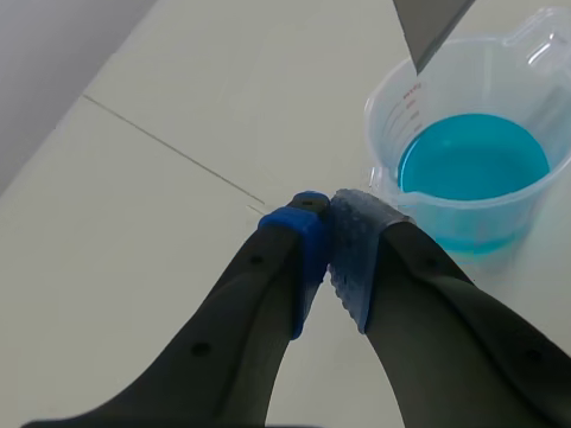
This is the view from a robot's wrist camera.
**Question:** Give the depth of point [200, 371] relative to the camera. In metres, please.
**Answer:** 0.07

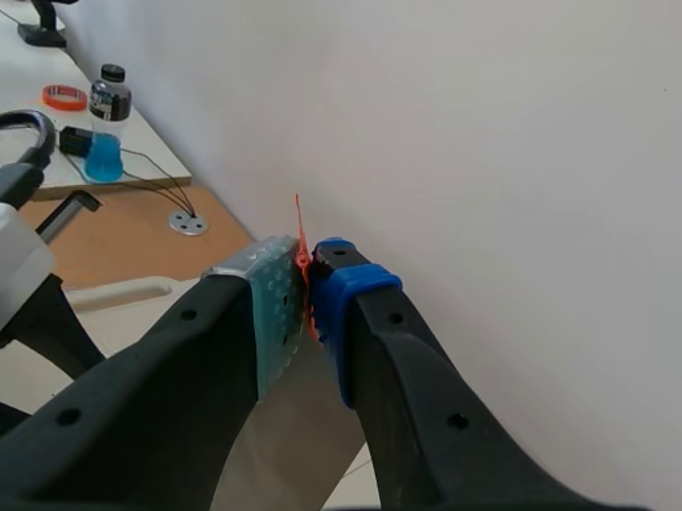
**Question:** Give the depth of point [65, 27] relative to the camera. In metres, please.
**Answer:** 1.55

